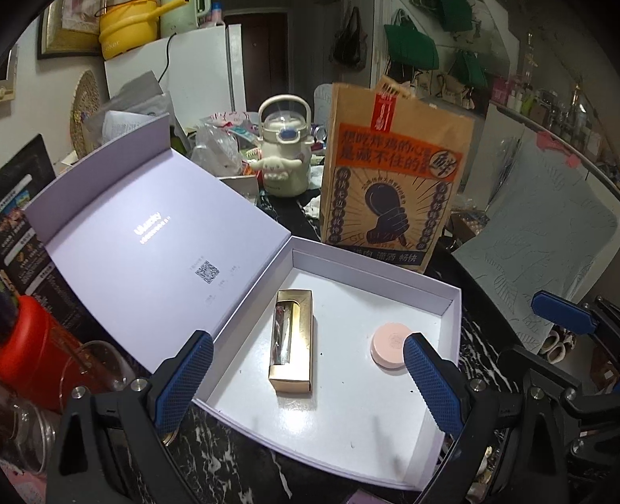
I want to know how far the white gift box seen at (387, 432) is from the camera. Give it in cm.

18.1 cm

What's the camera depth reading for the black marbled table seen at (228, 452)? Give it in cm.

16.6 cm

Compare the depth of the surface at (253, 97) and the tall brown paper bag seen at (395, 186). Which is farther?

the surface at (253, 97)

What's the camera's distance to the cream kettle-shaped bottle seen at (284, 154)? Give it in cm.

39.6 cm

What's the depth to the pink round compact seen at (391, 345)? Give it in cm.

23.2 cm

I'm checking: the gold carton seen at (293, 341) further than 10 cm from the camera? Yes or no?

yes

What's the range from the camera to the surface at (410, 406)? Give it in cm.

20.0 cm

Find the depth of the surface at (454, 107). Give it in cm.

158.3 cm

